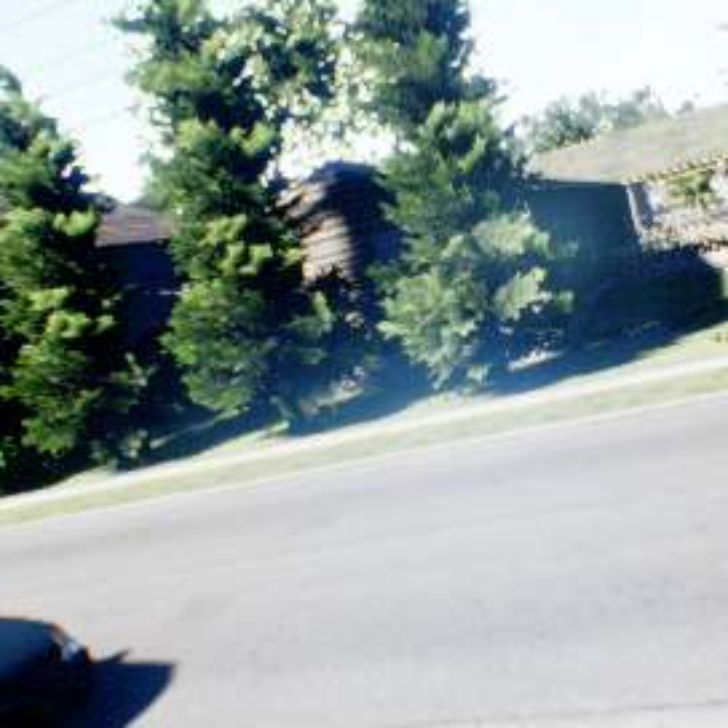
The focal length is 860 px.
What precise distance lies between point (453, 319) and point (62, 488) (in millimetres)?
11455

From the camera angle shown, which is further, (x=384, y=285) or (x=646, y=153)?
(x=646, y=153)

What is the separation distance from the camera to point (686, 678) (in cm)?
591

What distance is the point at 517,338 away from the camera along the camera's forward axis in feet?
63.6

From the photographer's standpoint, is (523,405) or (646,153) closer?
(523,405)

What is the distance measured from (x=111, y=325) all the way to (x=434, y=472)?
42.8ft

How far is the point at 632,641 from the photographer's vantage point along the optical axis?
667 centimetres

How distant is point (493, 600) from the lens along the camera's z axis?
27.4ft

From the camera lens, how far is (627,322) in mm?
25201

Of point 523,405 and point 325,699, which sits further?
point 523,405

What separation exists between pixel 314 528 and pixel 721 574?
691 centimetres

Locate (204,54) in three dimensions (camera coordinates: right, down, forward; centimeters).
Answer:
(-359, -733, 2084)

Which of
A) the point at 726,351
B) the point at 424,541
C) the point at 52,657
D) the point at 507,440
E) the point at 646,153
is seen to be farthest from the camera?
the point at 646,153

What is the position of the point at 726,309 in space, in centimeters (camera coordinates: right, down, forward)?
(1025, -154, 2270)

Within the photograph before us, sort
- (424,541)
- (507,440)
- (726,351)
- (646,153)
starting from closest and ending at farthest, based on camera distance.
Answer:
(424,541)
(507,440)
(726,351)
(646,153)

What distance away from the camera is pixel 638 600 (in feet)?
24.0

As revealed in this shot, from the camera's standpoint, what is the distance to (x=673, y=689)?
584 centimetres

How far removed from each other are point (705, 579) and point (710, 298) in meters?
20.4

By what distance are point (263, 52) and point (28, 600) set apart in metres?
34.1

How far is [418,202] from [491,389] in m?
5.06

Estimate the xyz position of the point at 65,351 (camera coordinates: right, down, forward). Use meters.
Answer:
(-7.49, -0.38, 24.04)

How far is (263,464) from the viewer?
18910 millimetres

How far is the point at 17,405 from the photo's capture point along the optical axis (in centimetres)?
2721
